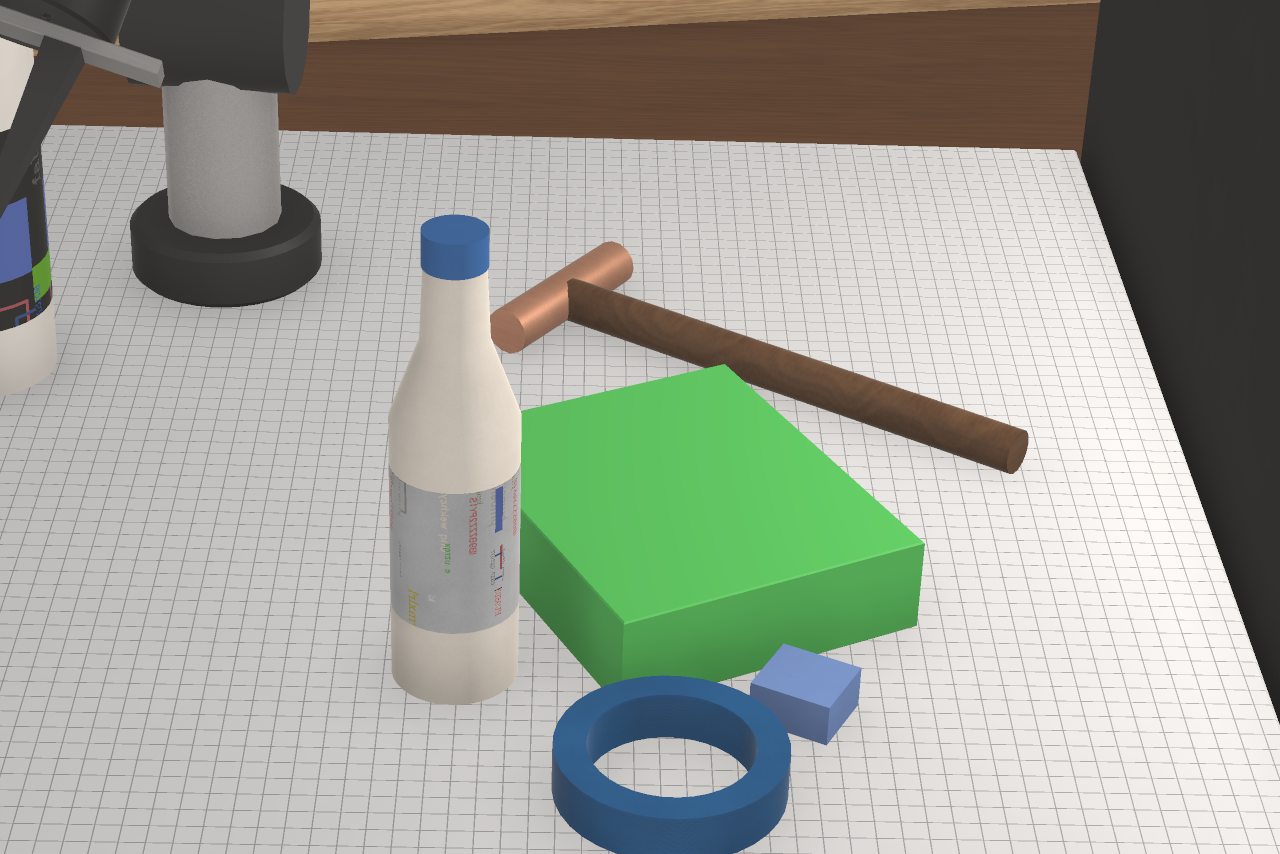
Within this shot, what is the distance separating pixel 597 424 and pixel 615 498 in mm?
72

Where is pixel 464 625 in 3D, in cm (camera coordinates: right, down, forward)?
(-8.0, 9.1, 128.9)

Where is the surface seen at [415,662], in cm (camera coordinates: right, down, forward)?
(-10.4, 10.9, 130.5)

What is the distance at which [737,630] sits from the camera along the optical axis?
4.338 feet

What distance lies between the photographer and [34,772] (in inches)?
49.43

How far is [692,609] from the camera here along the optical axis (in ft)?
4.272

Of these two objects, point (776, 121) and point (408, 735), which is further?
point (776, 121)

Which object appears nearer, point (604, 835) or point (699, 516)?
point (604, 835)

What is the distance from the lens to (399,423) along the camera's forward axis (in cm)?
125.1

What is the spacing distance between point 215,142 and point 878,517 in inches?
18.84

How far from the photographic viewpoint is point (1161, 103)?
164.1 centimetres

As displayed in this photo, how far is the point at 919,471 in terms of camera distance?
150.8cm

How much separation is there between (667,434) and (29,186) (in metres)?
0.372

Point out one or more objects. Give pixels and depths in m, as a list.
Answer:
- bottle [454, 485]: 1.250 m
- block [808, 692]: 1.292 m

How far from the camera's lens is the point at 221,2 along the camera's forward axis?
61.61 inches

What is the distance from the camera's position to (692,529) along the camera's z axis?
1357 mm

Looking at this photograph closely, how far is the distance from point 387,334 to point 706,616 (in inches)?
15.19

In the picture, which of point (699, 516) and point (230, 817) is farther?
point (699, 516)
